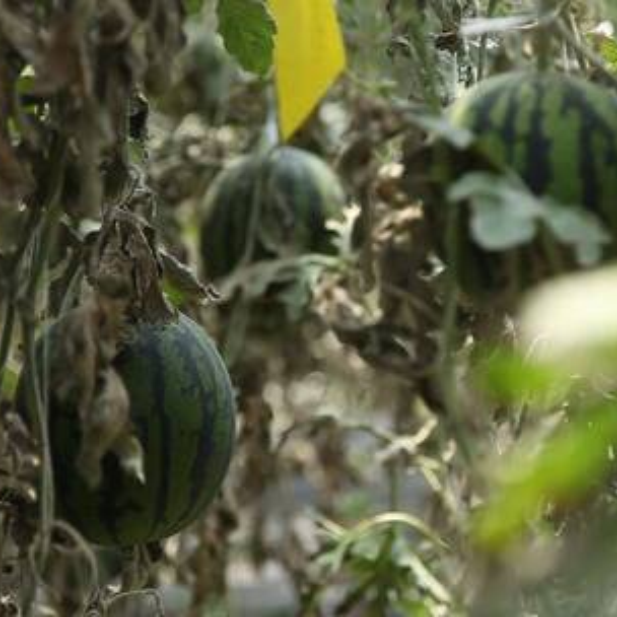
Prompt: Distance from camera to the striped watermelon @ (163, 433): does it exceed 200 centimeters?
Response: Yes.

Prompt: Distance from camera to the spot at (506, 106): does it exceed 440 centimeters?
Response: No.

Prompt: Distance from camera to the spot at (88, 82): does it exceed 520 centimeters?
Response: No.

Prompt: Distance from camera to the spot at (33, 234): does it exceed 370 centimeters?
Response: No.

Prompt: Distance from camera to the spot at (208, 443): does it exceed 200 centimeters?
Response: Yes.

